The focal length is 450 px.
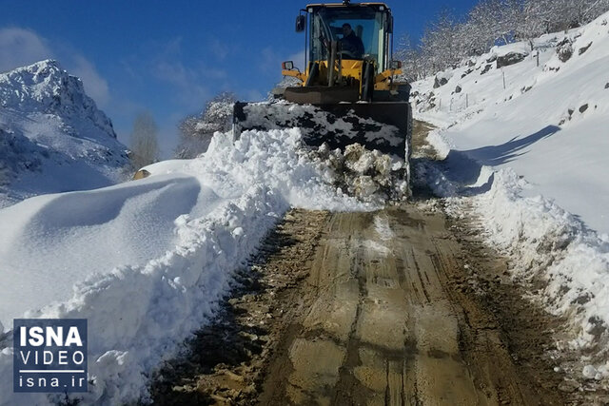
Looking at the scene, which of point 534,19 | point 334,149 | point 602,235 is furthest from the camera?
point 534,19

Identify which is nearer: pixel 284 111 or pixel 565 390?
pixel 565 390

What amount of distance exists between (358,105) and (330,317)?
16.4 feet

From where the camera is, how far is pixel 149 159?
134 ft

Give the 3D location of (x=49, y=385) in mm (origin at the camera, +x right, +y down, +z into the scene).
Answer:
(-1391, 995, 2457)

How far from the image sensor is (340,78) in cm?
884

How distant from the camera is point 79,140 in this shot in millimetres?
51500

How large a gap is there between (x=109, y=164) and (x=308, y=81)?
42.3 meters

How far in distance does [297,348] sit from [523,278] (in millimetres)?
2558

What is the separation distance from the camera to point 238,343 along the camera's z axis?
3.32 meters

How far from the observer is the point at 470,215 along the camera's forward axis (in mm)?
6879

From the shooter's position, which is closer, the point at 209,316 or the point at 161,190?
the point at 209,316

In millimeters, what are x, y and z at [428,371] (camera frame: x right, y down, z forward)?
(827, 1122, 3006)

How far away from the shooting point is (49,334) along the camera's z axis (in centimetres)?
272

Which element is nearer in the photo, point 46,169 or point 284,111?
point 284,111

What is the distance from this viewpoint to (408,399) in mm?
2730

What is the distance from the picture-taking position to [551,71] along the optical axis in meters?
23.2

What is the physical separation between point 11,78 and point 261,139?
66.8 m

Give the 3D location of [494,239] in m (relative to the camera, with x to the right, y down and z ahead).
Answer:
(2.40, 0.46, 5.70)

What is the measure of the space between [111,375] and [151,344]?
408mm

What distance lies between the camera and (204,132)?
26453 mm

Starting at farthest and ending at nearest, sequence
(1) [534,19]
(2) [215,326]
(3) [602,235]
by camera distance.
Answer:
(1) [534,19], (3) [602,235], (2) [215,326]

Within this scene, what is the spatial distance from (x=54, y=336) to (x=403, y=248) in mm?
3863
